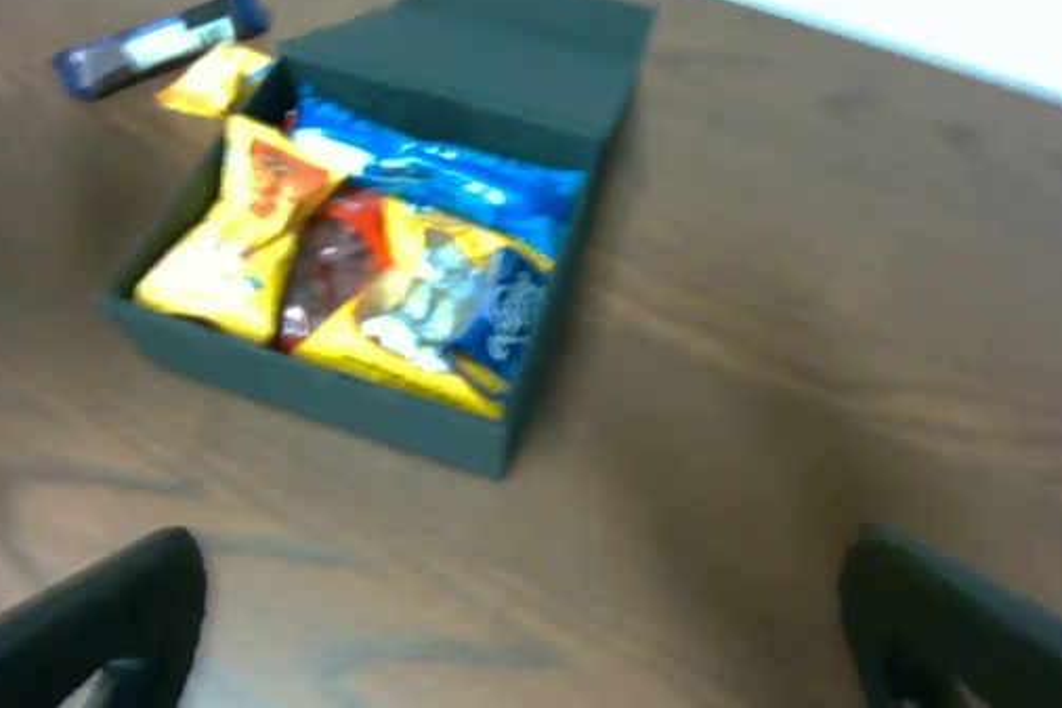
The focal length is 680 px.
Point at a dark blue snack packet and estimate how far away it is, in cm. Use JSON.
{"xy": [99, 66], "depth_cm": 46.2}
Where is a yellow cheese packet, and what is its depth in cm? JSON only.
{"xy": [213, 89], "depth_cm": 45.1}
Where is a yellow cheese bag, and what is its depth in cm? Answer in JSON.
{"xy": [427, 337], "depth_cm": 33.3}
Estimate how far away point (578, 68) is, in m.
0.479
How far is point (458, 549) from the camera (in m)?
0.339
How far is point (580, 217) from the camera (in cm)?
38.9
